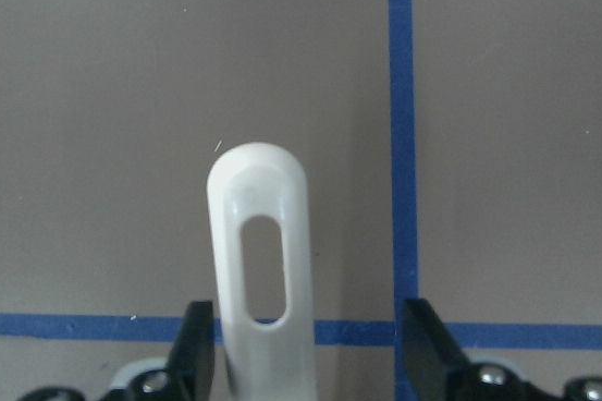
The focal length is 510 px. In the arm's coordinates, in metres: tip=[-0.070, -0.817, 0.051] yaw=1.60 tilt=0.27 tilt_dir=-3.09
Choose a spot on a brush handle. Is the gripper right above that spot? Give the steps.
Brush handle: pixel (259, 264)
Spot straight below the gripper: (303, 312)
Gap right in the image ~ -0.017 m
Gap up in the image ~ 0.016 m
Image right, in the arm's axes = (cos(yaw), sin(yaw)) = (cos(1.60), sin(1.60)) = (-0.029, 1.000)
Image up, in the arm's axes = (-sin(yaw), cos(yaw)) = (-1.000, -0.029)
Move = gap right * image right + gap up * image up = -0.017 * (-0.029, 1.000) + 0.016 * (-1.000, -0.029) = (-0.016, -0.017) m
Goal = tip + move = (-0.070, -0.817) + (-0.016, -0.017) = (-0.086, -0.834) m
Distance to move = sqrt((-0.016)**2 + (-0.017)**2) = 0.023 m
Lined up (within 0.02 m)? 0.023 >= 0.02, so no
